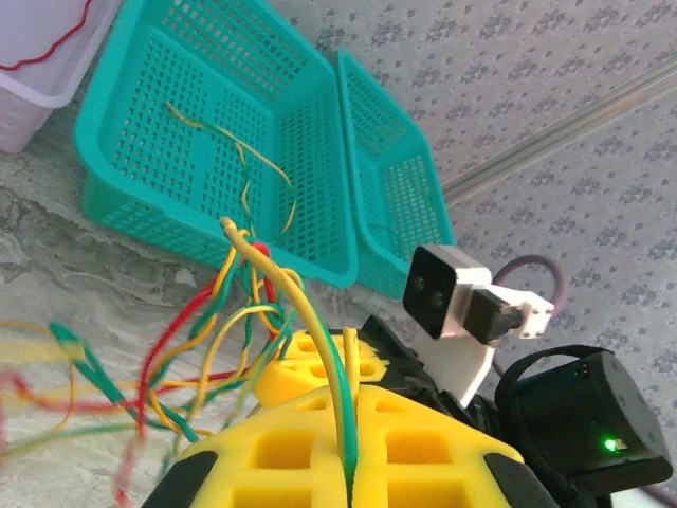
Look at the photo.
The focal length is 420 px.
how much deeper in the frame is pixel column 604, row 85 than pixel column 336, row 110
Looks like 9.6 inches.
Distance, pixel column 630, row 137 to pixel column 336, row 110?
23.9 inches or so.
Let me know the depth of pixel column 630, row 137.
Roughly 30.6 inches.
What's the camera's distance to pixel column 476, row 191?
Somewhere near 38.0 inches.
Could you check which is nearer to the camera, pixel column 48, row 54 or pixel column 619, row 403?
Looks like pixel column 619, row 403.
